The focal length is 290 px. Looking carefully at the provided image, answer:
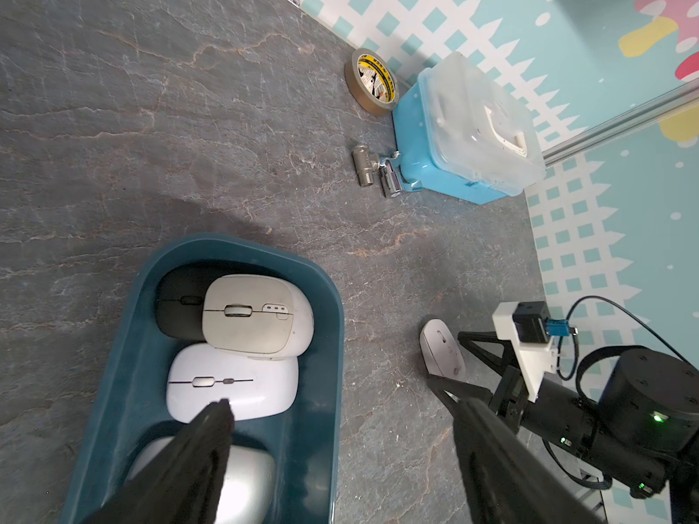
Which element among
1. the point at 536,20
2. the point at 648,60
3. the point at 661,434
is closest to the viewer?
the point at 661,434

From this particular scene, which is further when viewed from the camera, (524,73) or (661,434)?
(524,73)

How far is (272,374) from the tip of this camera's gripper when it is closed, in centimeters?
18.1

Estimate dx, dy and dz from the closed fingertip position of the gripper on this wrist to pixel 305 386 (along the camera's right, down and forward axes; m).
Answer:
(-0.039, 0.062, 0.183)

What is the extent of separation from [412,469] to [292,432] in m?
0.180

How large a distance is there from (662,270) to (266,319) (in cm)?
82.4

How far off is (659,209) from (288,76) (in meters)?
0.801

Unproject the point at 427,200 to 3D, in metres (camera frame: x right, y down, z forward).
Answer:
(0.133, -0.101, 0.513)

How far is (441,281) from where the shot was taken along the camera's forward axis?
0.486m

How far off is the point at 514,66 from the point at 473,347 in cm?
52.4

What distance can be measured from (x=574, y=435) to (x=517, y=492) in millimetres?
323

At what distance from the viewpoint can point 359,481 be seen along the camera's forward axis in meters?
0.318

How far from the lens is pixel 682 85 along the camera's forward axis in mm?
645

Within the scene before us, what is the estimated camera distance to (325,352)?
0.892 ft

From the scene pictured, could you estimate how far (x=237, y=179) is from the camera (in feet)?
1.010

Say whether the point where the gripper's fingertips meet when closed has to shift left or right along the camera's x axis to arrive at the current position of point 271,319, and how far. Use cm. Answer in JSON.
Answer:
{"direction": "left", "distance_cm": 5.8}

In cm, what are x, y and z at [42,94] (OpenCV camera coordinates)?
(-24.6, -12.5, 22.1)

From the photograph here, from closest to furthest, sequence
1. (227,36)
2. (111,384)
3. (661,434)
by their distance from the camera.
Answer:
(111,384), (661,434), (227,36)

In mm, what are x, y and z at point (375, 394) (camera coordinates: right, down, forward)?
(31, 148, 357)

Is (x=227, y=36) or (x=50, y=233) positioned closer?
(x=50, y=233)

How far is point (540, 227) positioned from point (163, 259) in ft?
3.014

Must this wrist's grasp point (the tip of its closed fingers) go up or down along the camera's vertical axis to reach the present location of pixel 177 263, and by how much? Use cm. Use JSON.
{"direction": "up", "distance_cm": 4.7}

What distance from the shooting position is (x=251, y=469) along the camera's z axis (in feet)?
0.772

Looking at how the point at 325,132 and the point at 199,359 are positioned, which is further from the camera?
the point at 325,132

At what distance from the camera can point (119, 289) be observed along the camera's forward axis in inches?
8.92

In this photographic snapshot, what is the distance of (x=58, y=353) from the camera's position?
197mm

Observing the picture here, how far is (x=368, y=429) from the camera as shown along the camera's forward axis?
34.0 cm
